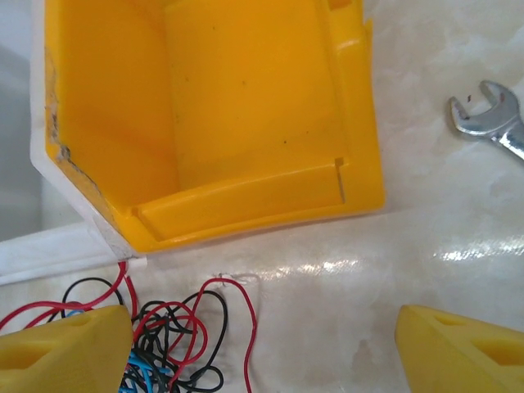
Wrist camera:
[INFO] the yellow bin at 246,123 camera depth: 0.183 m
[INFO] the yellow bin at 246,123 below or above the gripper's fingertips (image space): Above
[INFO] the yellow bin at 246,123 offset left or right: Left: 0.009 m
